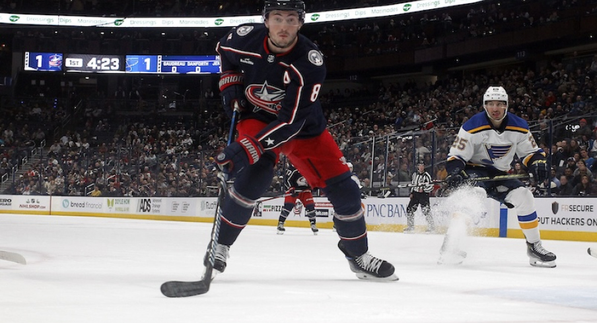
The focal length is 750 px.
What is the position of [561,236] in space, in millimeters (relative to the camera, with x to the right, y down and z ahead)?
(4131, 1177, 11719)

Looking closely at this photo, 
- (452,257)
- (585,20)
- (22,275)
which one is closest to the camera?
(22,275)

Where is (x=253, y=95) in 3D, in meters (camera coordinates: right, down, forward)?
(-0.25, -0.37, 4.16)

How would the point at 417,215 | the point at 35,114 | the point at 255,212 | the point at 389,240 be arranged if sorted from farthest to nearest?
the point at 35,114 > the point at 255,212 > the point at 417,215 > the point at 389,240

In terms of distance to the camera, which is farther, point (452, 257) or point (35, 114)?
point (35, 114)

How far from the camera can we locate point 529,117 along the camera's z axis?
18.8m

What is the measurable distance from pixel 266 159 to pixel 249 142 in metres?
0.39

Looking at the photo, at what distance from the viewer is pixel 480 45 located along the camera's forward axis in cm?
2559

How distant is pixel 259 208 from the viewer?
58.3ft

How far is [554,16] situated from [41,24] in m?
21.1

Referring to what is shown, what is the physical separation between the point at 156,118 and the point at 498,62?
48.4 ft

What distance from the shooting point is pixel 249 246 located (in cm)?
796

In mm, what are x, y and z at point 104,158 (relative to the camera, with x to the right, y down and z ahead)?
(-5878, -90, 22562)

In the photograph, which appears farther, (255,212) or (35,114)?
(35,114)

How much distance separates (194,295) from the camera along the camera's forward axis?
340 cm

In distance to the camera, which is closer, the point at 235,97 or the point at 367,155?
the point at 235,97

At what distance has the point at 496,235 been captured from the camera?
13.0 metres

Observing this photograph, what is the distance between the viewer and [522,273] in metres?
5.43

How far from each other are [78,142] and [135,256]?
82.7ft

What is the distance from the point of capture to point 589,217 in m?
11.4

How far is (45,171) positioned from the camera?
24.2 meters

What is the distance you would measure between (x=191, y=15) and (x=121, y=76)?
17.3ft

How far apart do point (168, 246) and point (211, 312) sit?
16.5 feet
